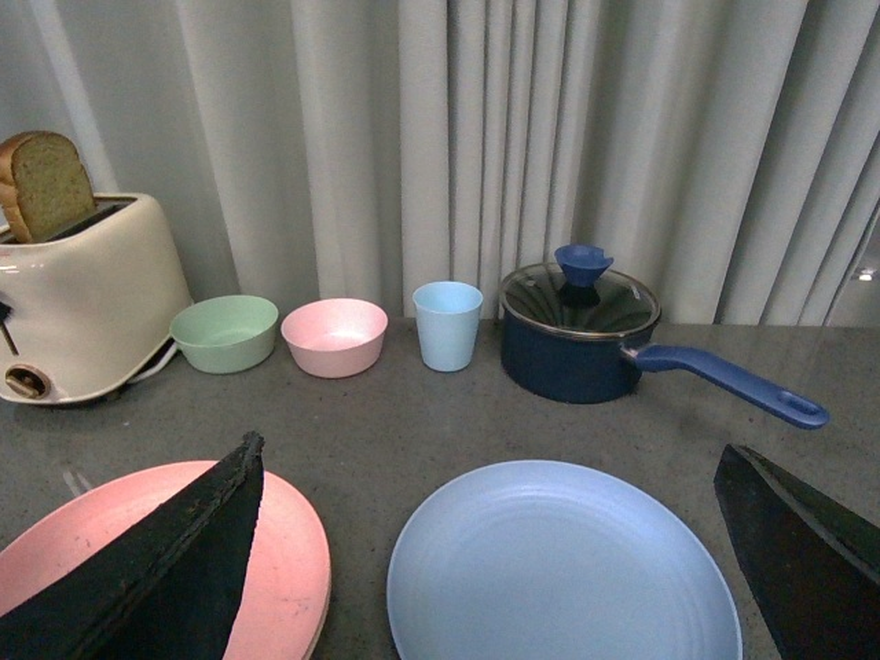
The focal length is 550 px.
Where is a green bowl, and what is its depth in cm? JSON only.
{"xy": [224, 333], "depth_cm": 66.2}
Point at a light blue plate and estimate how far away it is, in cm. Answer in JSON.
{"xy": [532, 560], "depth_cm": 39.8}
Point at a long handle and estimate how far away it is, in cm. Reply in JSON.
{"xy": [789, 406], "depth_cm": 42.2}
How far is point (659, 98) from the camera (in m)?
0.58
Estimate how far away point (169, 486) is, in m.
0.43
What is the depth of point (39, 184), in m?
0.52
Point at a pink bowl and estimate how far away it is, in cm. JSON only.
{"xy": [334, 336], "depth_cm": 66.4}
